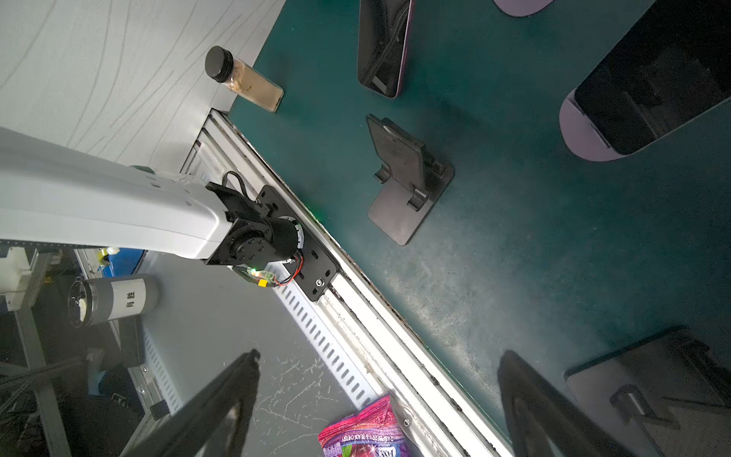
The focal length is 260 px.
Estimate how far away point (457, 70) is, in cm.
33.0
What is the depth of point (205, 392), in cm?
7.2
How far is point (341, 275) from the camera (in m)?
0.38
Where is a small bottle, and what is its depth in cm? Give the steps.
Location: (227, 69)
Opposite edges: (235, 92), (250, 67)
Size in pixels = √((250 − 235)² + (92 − 67)²) = 29 px
Physical size ≈ 4.2 cm
Depth = focal length × physical size ÷ size in pixels = 260 × 4.2 ÷ 29 = 37.7 cm
